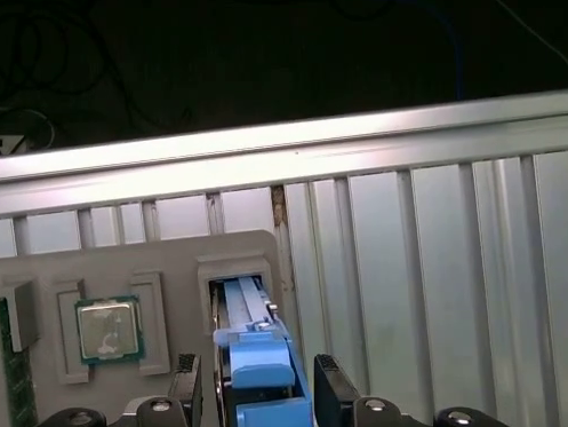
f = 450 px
If a spotlight sweeping sideways lit the disk first and then the processor chip located at (x=108, y=329), which way was it moving, left or right? left
After swapping the disk with the processor chip located at (x=108, y=329), is the disk on the right or left side of the processor chip located at (x=108, y=329), as seen by the camera? left
